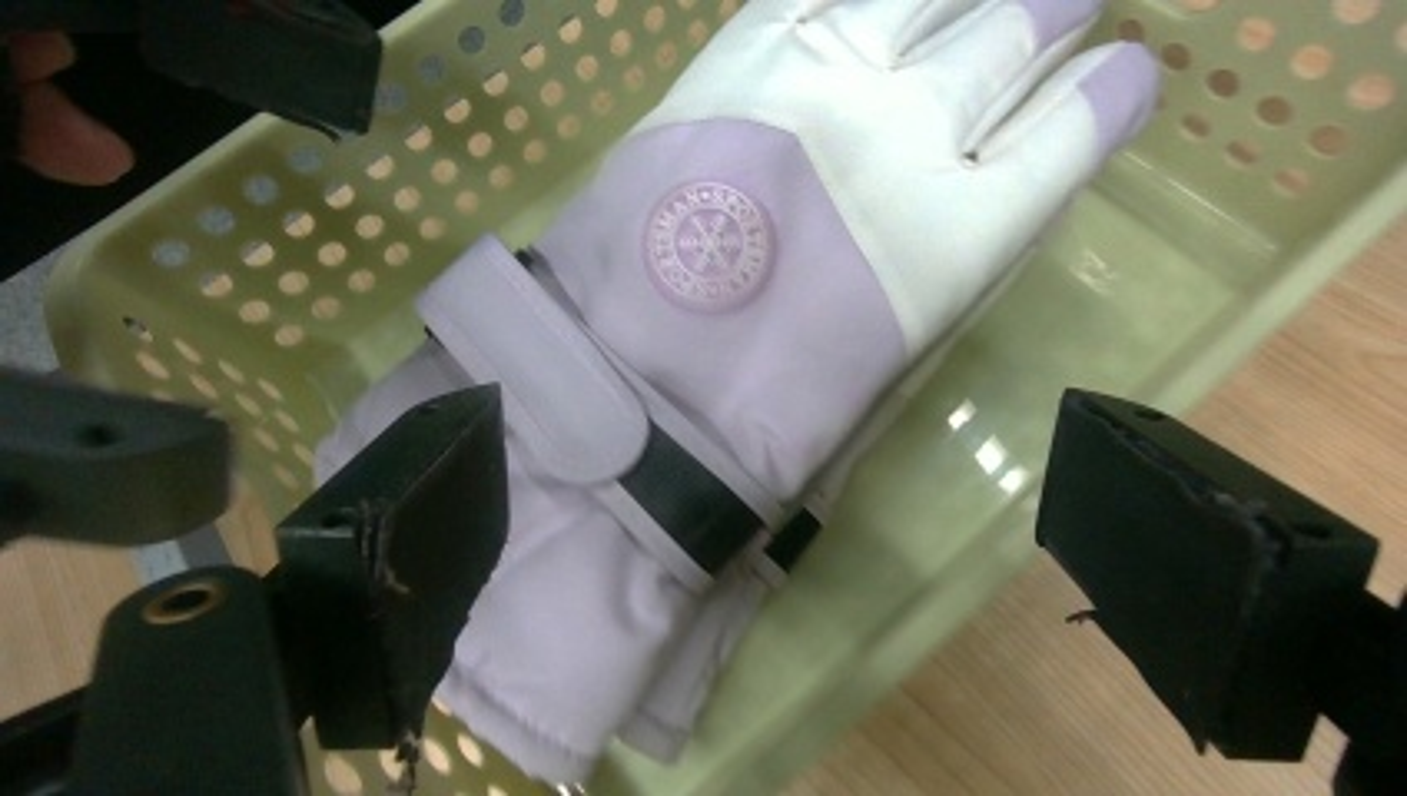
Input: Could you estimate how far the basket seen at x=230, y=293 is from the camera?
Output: 21.9 centimeters
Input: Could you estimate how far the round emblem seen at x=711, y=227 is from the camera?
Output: 16.2 centimeters
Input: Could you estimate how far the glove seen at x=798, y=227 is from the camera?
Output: 16.4 centimeters
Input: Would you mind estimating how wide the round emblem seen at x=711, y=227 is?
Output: 2.8 centimeters
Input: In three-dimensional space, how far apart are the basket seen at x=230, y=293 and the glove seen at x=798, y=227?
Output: 17.5 centimeters
